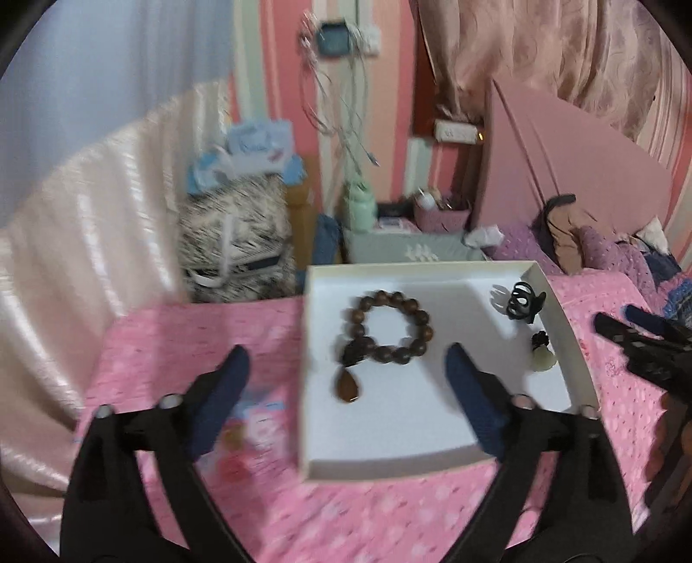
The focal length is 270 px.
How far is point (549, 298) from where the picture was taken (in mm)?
292

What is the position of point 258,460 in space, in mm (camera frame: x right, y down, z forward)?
(-80, 170, 195)

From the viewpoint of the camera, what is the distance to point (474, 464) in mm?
182

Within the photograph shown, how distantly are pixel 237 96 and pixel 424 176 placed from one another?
691 millimetres

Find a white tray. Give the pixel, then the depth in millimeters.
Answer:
[411,415], 230 millimeters

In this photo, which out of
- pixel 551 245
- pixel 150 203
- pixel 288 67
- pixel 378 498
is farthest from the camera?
pixel 551 245

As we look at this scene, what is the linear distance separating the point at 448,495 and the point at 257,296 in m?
0.534

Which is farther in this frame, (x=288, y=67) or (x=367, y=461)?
(x=288, y=67)

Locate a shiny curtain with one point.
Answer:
(87,216)

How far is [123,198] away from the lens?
9.92 inches

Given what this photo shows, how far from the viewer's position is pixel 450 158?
2.750ft

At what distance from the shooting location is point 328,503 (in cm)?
17.2

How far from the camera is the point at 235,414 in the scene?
0.210m

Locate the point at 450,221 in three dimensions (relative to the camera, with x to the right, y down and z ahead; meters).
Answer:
(0.362, -0.187, 0.869)

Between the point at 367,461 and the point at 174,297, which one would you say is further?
the point at 174,297

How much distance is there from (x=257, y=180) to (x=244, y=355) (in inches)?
18.48

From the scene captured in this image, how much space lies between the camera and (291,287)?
625mm

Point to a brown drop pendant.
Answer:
[348,385]

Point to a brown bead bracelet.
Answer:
(391,326)

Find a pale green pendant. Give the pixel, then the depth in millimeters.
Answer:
(542, 354), 248 millimeters

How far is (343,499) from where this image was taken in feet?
0.575

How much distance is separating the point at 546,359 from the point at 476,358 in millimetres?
96
